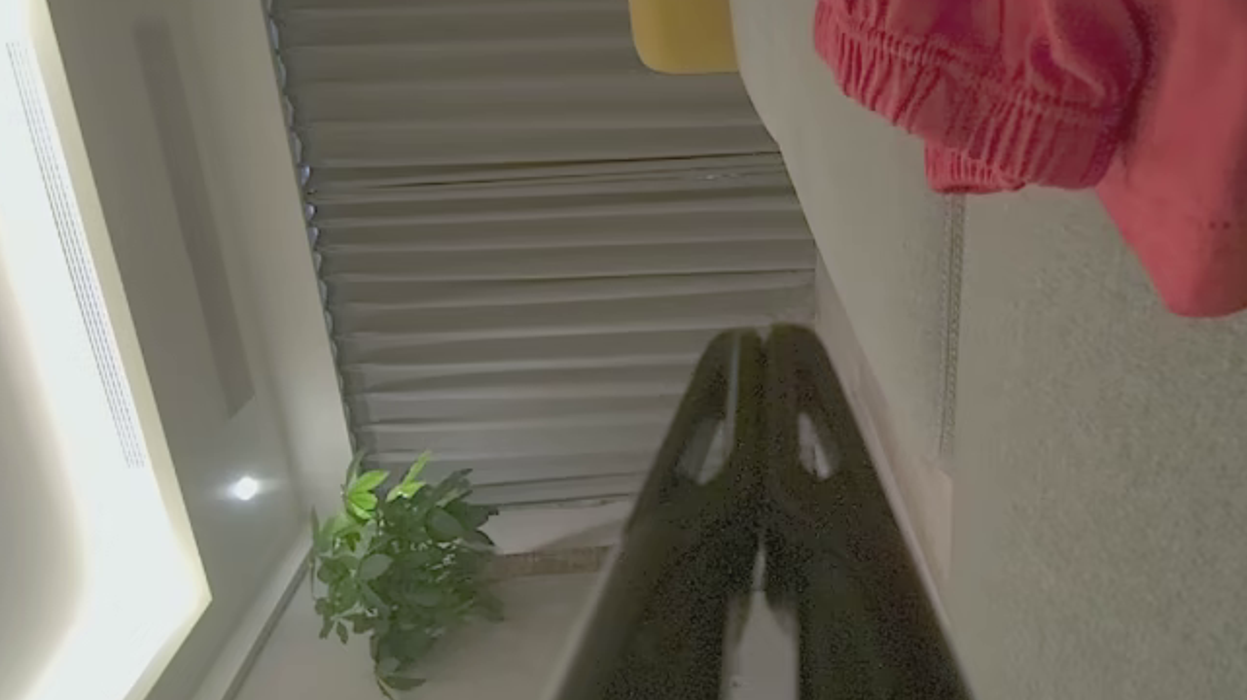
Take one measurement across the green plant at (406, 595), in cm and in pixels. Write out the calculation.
True size ≈ 75.9 cm
Opposite edges: (398, 476), (413, 687)
Apparent size = sqrt((413 - 398)^2 + (687 - 476)^2) = 212 px
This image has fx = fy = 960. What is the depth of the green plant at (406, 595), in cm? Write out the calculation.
Depth = focal length * true size / apparent size = 960 * 75.9 / 212 = 343.7 cm
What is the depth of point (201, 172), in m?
3.607
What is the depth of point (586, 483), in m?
4.357
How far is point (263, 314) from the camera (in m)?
3.964
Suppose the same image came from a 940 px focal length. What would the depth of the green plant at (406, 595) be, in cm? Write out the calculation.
Depth = focal length * true size / apparent size = 940 * 75.9 / 212 = 336.5 cm
